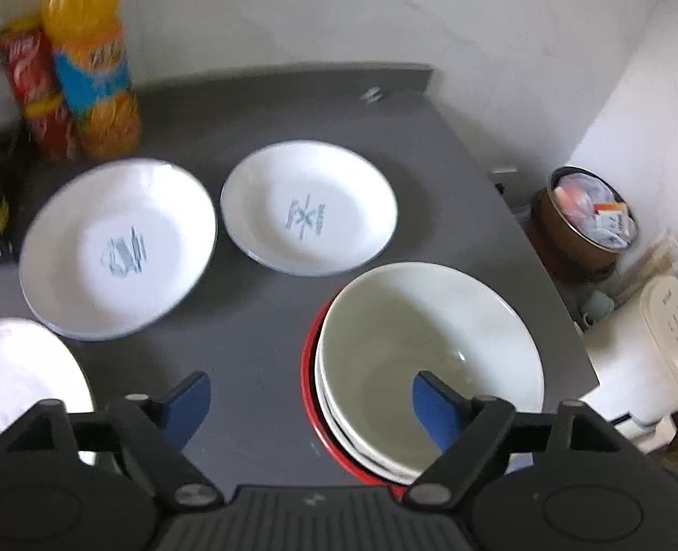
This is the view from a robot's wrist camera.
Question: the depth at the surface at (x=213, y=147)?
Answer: Around 45.3 centimeters.

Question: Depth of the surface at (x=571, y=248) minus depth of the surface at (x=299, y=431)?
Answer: Around 39.3 centimeters.

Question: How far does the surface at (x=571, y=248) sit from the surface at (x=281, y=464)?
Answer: Around 68.1 centimeters.

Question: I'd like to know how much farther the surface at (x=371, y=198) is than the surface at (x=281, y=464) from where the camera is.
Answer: Around 13.1 centimeters.

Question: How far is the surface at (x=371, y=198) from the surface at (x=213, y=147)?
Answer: Around 20.4 centimeters.

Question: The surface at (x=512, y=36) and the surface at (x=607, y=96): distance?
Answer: Around 40.2 centimeters.

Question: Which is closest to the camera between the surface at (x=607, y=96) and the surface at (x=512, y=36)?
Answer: The surface at (x=512, y=36).

